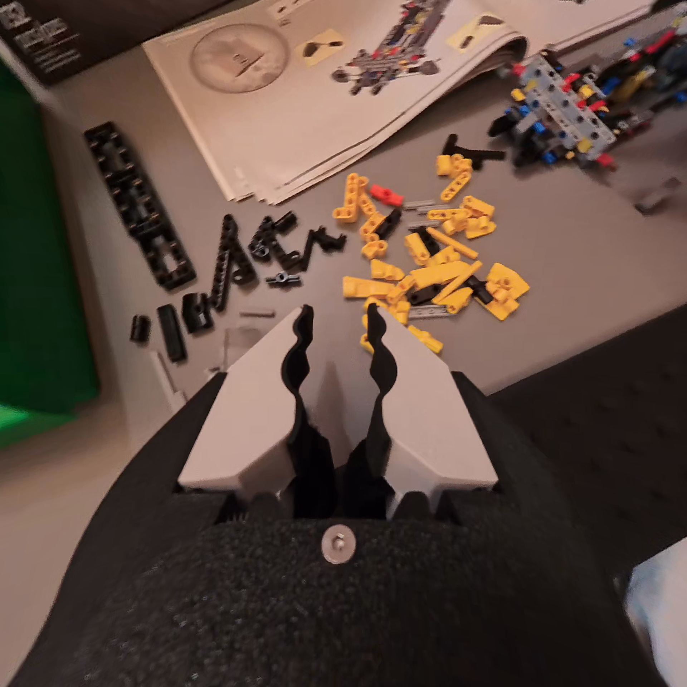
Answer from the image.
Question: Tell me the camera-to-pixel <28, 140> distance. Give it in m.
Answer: 0.204 m.

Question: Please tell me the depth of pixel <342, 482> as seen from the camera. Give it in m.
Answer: 0.162 m.

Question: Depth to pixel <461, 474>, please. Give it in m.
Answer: 0.065 m.

